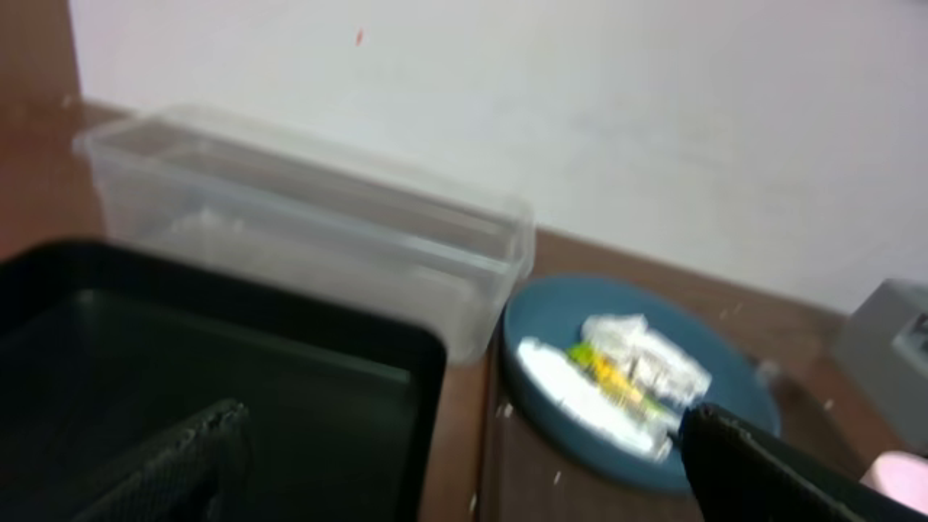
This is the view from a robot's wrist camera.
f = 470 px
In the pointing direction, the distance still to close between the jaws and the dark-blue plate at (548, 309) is 277 mm.
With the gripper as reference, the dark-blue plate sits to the right.
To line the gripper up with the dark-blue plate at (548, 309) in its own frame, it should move 70 mm right and 144 mm down.
